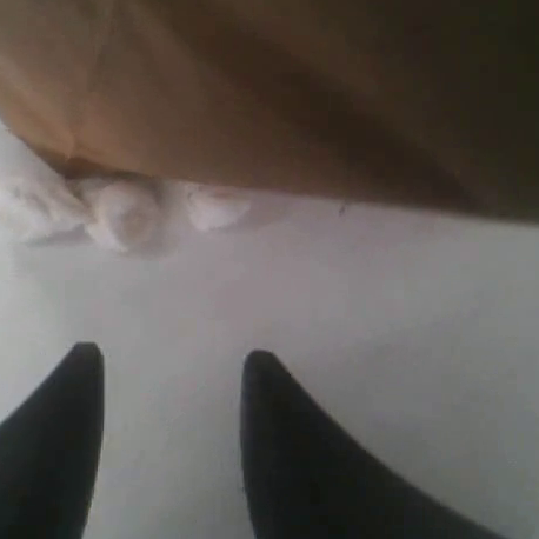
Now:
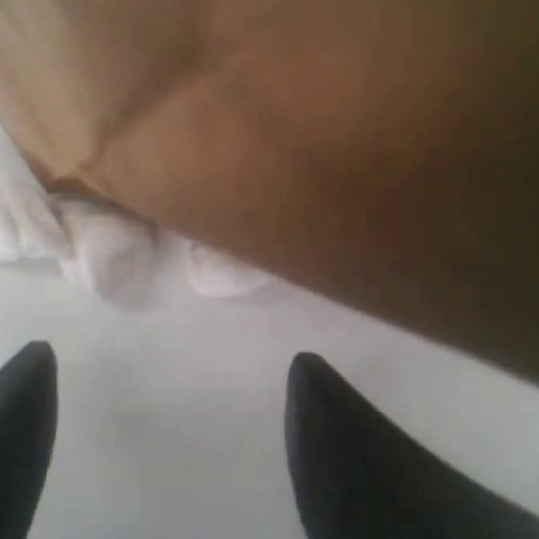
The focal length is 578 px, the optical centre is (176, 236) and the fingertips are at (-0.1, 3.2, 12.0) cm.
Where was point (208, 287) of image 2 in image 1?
[205, 222]
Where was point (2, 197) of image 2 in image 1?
[32, 189]
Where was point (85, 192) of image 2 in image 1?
[94, 169]
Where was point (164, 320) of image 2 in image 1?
[178, 258]
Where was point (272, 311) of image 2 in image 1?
[267, 231]
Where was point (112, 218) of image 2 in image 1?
[119, 184]
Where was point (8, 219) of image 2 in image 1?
[41, 205]
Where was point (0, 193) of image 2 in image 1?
[30, 186]
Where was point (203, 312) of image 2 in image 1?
[208, 246]
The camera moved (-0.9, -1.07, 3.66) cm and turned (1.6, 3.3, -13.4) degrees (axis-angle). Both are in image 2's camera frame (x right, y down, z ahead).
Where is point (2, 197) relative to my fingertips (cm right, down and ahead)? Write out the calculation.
Same point in image 1: (32, 189)
Lens distortion: small
Without the rotation = (32, 189) rotated by (-1.6, -3.3, 13.4) degrees = (10, 168)
Parallax in y = 168 - 197 = -29 px
Pixels from centre = 168 - 236 = -68 px
Depth = (focal length × move down - pixels from centre × move ahead) / parallax = (578 × (-1.07) - (-68) × 3.66) / (-29) = (-618.46 - (-248.88)) / (-29) = -369.58 / (-29) = 12.7 cm
Right of the camera = (x - centre x) × depth / focal length = (2 - 176) × 12.7 / 578 = -3.8 cm
Down from the camera = (y - centre y) × depth / focal length = (197 - 236) × 12.7 / 578 = -0.9 cm
Offset = (right, down, depth) - fingertips = (-3.8, -0.9, 12.7) - (-0.1, 3.2, 12.0) = (-3.7, -4.1, 0.7) cm
Between the fingers? no
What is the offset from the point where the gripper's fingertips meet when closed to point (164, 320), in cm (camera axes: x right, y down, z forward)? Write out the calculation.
Same point in image 1: (178, 258)
Lens distortion: small
Without the rotation = (178, 258) rotated by (-1.6, -3.3, 13.4) degrees = (138, 270)
Parallax in y = 270 - 320 = -50 px
Pixels from centre = 270 - 236 = 34 px
Depth = (focal length × move down - pixels from centre × move ahead) / parallax = (578 × (-1.07) - 34 × 3.66) / (-50) = (-618.46 - 124.44) / (-50) = -742.9 / (-50) = 14.9 cm
Right of the camera = (x - centre x) × depth / focal length = (164 - 176) × 14.9 / 578 = -0.3 cm
Down from the camera = (y - centre y) × depth / focal length = (320 - 236) × 14.9 / 578 = 2.2 cm
Offset = (right, down, depth) - fingertips = (-0.3, 2.2, 14.9) - (-0.1, 3.2, 12.0) = (-0.2, -1.0, 2.9) cm
Between the fingers? no
